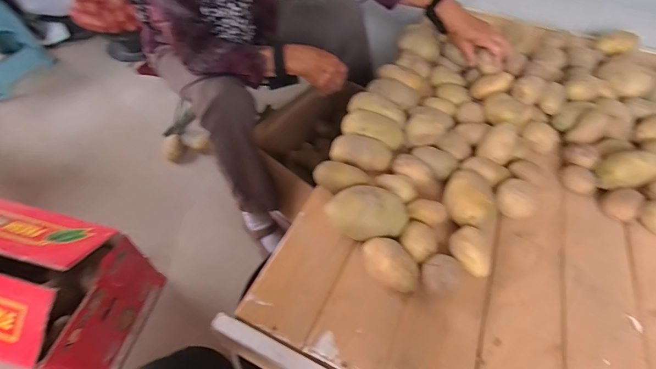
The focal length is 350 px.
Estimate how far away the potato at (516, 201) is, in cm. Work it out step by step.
Edges: (496, 198), (537, 198)
Physical size ≈ 6.7 cm
Size in pixels = 537 - 496 = 41 px
Distance = focal length * physical size / size in pixels = 350 * 6.7 / 41 = 57.2 cm
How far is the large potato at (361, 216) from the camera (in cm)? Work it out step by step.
Edges: (325, 212), (407, 212)
Physical size ≈ 12.1 cm
Size in pixels = 407 - 325 = 82 px
Distance = focal length * physical size / size in pixels = 350 * 12.1 / 82 = 51.6 cm
